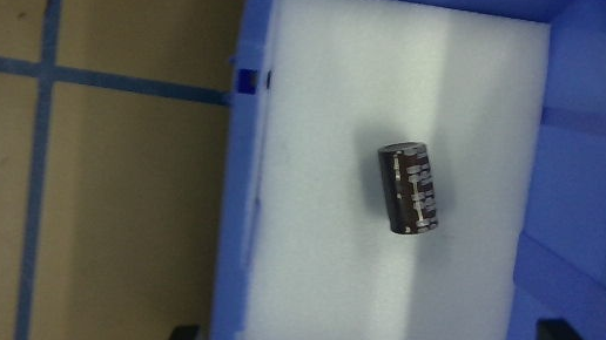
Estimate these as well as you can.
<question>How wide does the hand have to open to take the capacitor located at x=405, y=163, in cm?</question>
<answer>3.0</answer>
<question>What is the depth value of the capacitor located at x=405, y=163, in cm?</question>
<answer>33.3</answer>
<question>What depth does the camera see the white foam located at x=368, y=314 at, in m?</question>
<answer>0.366</answer>
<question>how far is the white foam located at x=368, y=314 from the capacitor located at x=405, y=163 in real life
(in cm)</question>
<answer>11.1</answer>
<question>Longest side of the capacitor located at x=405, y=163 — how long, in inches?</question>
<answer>2.3</answer>
